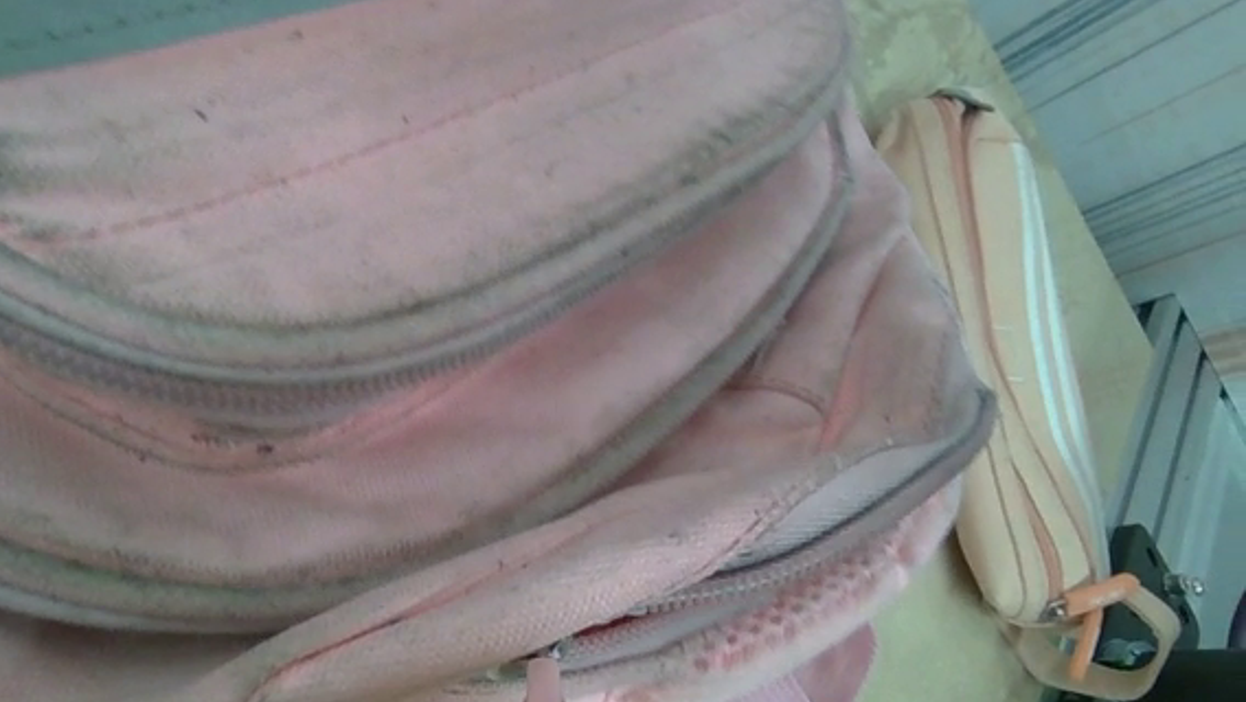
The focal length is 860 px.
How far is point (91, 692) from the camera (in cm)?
11.8
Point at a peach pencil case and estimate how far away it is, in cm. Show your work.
Location: (1016, 444)
Edges: (915, 102), (1106, 698)
Span in the image = sqrt((1106 - 915)^2 + (698 - 102)^2) = 626 px
Actual span ≈ 23.8 cm
Distance = focal length * actual span / span in the image = 860 * 23.8 / 626 = 32.7 cm
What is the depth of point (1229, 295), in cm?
50.7
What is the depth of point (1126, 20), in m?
0.463
